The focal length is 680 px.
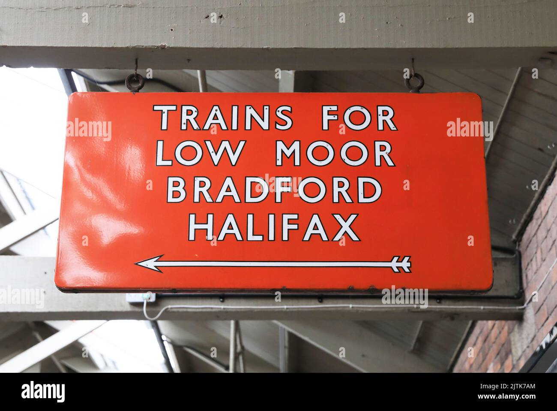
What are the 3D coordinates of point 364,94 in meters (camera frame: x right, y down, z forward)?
(0.32, -0.41, 2.49)

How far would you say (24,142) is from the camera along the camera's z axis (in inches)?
275

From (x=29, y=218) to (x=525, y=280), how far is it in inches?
167

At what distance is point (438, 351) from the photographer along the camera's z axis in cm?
660

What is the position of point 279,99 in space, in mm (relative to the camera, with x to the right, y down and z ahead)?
(4, -387, 2494)

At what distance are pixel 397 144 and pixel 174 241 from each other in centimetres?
85

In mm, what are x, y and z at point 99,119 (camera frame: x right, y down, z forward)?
(-646, -308, 2455)

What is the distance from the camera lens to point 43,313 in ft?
16.9

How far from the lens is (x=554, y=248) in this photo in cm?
410

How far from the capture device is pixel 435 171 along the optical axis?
7.79ft

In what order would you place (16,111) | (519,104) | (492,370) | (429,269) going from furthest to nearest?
(16,111)
(492,370)
(519,104)
(429,269)

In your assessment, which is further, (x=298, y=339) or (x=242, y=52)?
(x=298, y=339)

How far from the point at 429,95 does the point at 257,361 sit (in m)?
7.81

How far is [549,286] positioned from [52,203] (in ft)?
17.2

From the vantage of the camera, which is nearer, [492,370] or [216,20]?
[216,20]

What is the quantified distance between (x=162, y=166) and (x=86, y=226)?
327 mm

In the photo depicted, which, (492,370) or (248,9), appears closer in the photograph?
(248,9)

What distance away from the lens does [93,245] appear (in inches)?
90.0

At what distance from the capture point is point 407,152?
7.85 ft

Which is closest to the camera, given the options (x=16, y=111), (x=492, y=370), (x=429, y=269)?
(x=429, y=269)

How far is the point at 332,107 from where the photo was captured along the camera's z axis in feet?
8.13

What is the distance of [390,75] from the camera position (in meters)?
4.40

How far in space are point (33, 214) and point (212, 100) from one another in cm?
425
